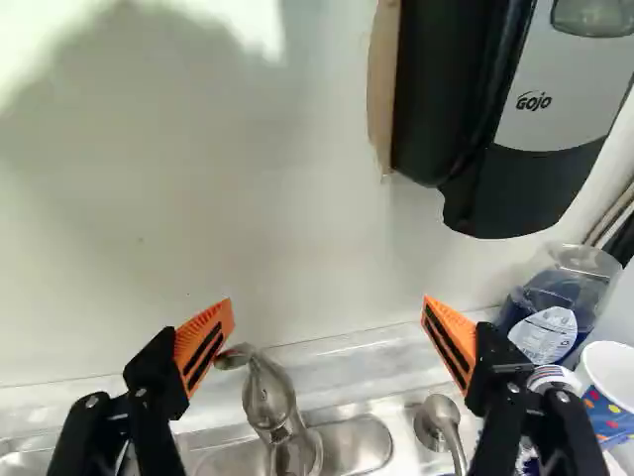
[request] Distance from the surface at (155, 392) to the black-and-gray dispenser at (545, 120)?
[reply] around 9.2 inches
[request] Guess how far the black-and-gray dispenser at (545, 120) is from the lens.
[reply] around 4.9 inches
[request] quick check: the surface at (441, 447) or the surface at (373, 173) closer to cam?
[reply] the surface at (373, 173)
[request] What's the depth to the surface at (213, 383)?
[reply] around 13.3 inches
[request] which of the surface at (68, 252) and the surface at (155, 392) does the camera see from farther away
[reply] the surface at (68, 252)
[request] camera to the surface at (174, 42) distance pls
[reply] around 6.2 inches
